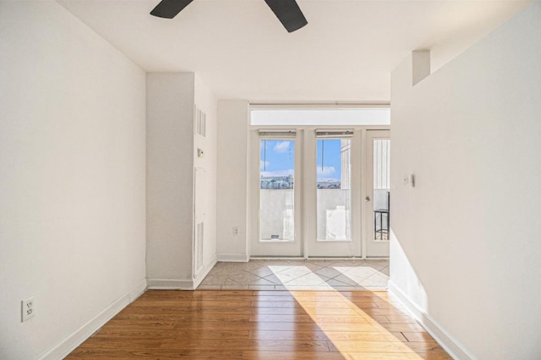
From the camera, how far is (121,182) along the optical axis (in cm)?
297

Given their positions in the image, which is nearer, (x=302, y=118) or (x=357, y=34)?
(x=357, y=34)

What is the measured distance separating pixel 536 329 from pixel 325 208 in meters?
3.32

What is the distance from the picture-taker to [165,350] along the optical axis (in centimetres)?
224

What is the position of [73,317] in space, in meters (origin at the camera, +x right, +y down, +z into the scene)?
(-1.38, 0.97, 2.27)

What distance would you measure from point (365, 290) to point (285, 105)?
2.70 m

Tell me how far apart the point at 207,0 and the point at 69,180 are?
154cm

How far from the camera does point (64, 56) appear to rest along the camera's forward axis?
220 centimetres

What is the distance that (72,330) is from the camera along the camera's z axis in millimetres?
2258

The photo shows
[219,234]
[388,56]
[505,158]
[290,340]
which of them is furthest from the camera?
[219,234]

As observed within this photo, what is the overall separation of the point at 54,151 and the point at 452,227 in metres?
2.68

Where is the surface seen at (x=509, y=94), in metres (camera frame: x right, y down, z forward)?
(1.24, -0.44, 1.67)

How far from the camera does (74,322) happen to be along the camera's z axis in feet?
7.47

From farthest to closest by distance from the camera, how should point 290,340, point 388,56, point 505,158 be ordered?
point 388,56 > point 290,340 > point 505,158

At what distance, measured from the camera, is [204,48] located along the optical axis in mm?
2887

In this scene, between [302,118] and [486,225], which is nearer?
[486,225]

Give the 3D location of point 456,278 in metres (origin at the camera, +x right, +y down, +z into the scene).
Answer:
(1.23, 0.66, 2.14)

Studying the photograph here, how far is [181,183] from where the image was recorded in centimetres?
348

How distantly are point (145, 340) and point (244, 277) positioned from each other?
161cm

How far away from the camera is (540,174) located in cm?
148

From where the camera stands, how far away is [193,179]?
3.49 m

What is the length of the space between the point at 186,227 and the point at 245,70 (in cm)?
180

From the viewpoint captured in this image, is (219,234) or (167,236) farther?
(219,234)
